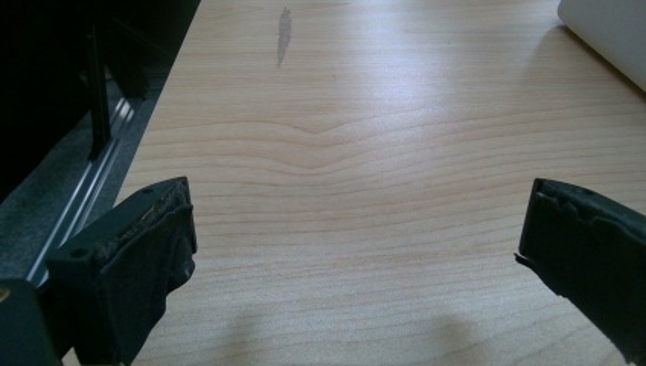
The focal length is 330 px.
Given the surface at (x=89, y=125) and the surface at (x=183, y=212), return the one closer to the camera.
1) the surface at (x=183, y=212) 2) the surface at (x=89, y=125)
1
Tell me the distance from the viewpoint to the surface at (x=214, y=142).
1) 172mm 2) 273mm
1
I want to know how far the surface at (x=183, y=212) is from the surface at (x=214, y=142).
1) 97mm 2) 64mm
1
Identify whichever of the surface at (x=495, y=121) and the surface at (x=340, y=279) lies farther from the camera.
1) the surface at (x=495, y=121) 2) the surface at (x=340, y=279)
1
Is the surface at (x=287, y=54) at less than 500mm from the camera?
1) No 2) Yes
2
